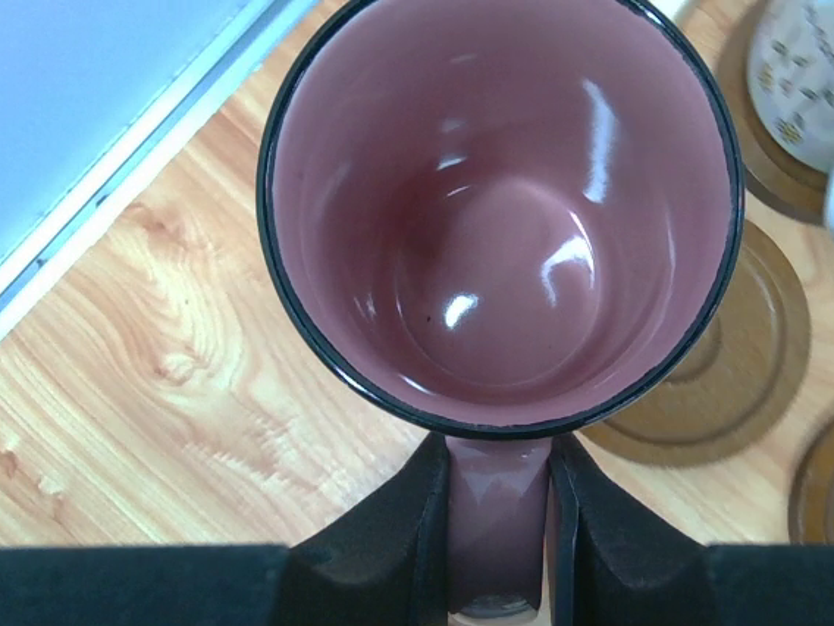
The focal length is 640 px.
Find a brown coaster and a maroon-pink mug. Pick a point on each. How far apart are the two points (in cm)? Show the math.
Brown coaster: pixel (745, 353), depth ~ 25.4 cm
Maroon-pink mug: pixel (502, 222), depth ~ 15.0 cm
Offset in the image plane ~ 10.0 cm
Depth offset = 25.4 - 15.0 = 10.4 cm
Total distance = sqrt(offset in the image plane**2 + depth offset**2) = sqrt(10.0**2 + 10.4**2) = 14.4 cm
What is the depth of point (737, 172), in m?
0.109
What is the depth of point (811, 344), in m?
0.262
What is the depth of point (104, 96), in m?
0.287
